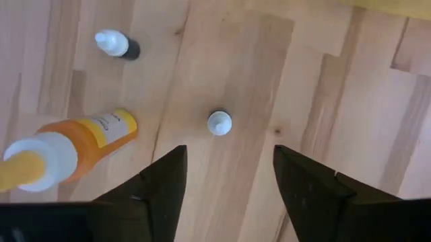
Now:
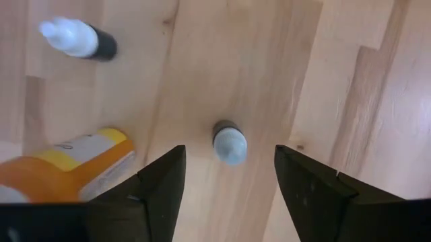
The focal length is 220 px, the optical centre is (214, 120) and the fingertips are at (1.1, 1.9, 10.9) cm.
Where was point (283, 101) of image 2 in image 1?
[264, 94]
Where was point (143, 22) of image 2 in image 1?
[160, 32]
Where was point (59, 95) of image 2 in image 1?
[95, 85]
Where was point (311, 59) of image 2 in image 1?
[286, 62]
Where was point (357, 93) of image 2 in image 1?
[323, 89]
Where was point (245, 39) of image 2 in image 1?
[235, 47]
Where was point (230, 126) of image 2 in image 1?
[221, 110]
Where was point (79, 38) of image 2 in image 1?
[117, 43]
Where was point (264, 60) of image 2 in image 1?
[250, 62]
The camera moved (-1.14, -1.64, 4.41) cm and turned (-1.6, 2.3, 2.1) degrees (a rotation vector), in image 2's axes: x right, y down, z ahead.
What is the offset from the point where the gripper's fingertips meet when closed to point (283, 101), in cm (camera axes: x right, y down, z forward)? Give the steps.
Match in image 1: (264, 94)
Lens distortion: small
Without the rotation = (264, 94) rotated by (1.6, -2.3, -2.1) degrees = (254, 86)
Parallax in x = 254 - 283 = -29 px
Pixels from centre = 254 - 214 = 40 px
Depth = (focal length × move right - pixels from centre × move ahead) / parallax = (220 × (-1.14) - 40 × 4.41) / (-29) = (-250.8 - 176.4) / (-29) = -427.2 / (-29) = 14.7 cm
Right of the camera = (x - centre x) × depth / focal length = (283 - 214) × 14.7 / 220 = 4.6 cm
Down from the camera = (y - centre y) × depth / focal length = (101 - 120) × 14.7 / 220 = -1.3 cm
Offset = (right, down, depth) - fingertips = (4.6, -1.3, 14.7) - (1.1, 1.9, 10.9) = (3.5, -3.2, 3.8) cm
Would closing now pinch that exact spot? no
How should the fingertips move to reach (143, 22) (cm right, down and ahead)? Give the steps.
Match in image 1: (160, 32)
Lens distortion: small
Without the rotation = (160, 32) rotated by (1.6, -2.3, -2.1) degrees = (146, 26)
Parallax in y = 26 - 22 = 4 px, too small to triangulate
Depth by eye ≈ 13.5 cm
Right of the camera = (x - centre x) × depth / focal length = (143 - 214) × 13.5 / 220 = -4.4 cm
Down from the camera = (y - centre y) × depth / focal length = (22 - 120) × 13.5 / 220 = -6.0 cm
Offset = (right, down, depth) - fingertips = (-4.4, -6.0, 13.5) - (1.1, 1.9, 10.9) = (-5.5, -7.9, 2.6) cm
Would closing now pinch that exact spot? no
